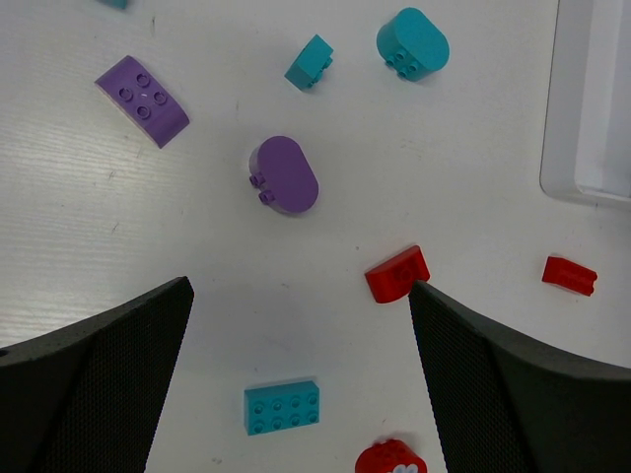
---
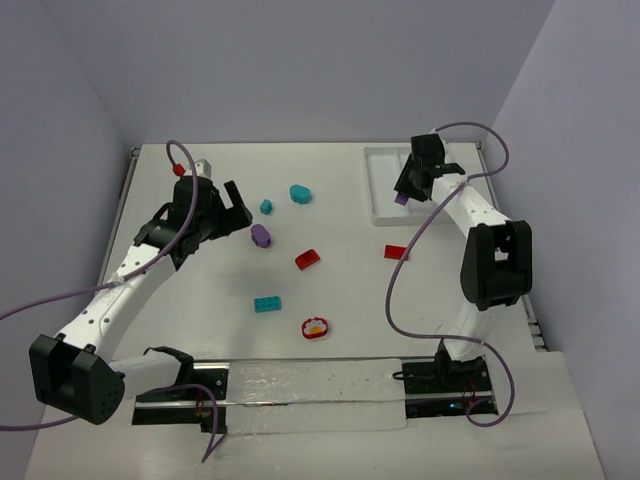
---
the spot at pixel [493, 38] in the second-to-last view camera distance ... 40.5 centimeters.
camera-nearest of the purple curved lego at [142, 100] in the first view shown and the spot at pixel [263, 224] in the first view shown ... The purple curved lego at [142, 100] in the first view shown.
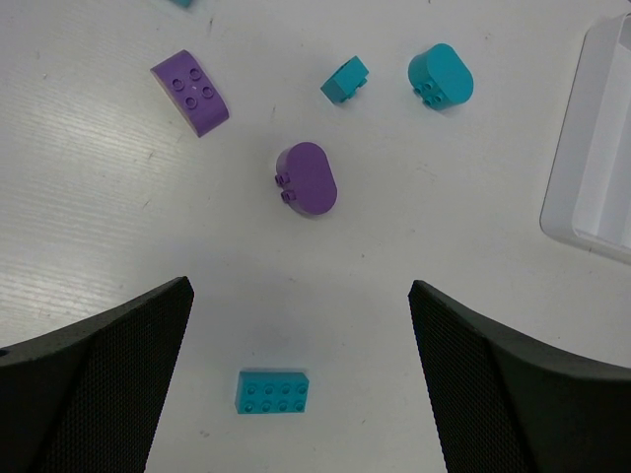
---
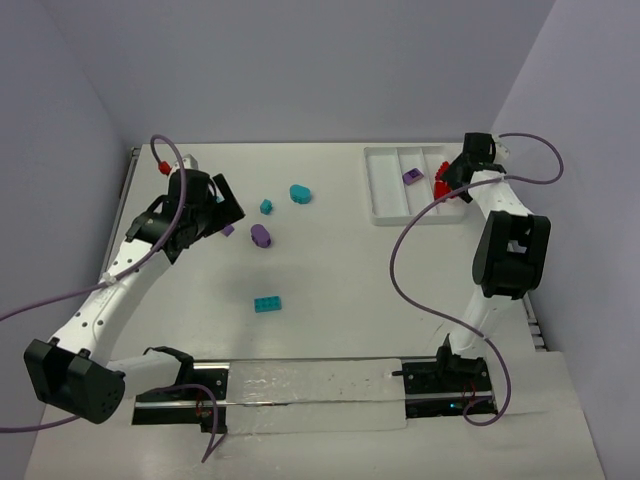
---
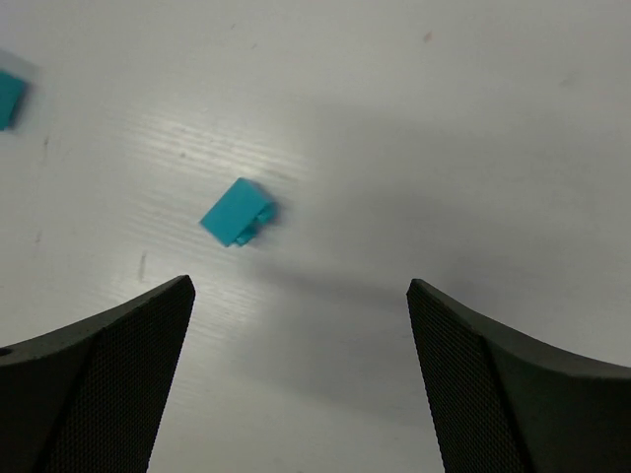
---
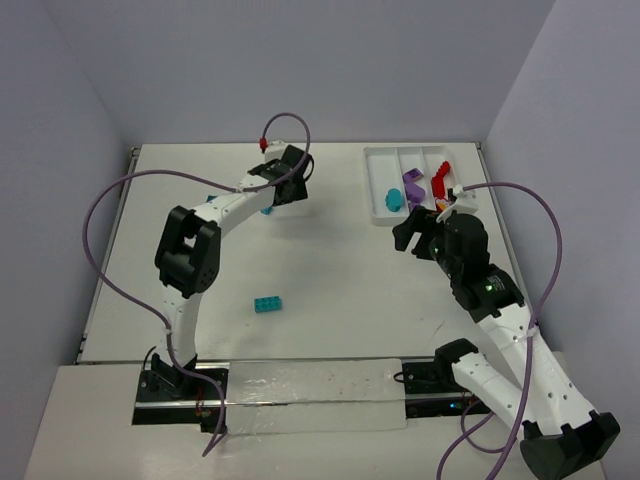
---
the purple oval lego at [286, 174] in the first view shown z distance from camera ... 30.0 centimeters.
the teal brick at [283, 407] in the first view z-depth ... 32.4 centimeters.
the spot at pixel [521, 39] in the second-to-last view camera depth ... 20.7 centimeters.
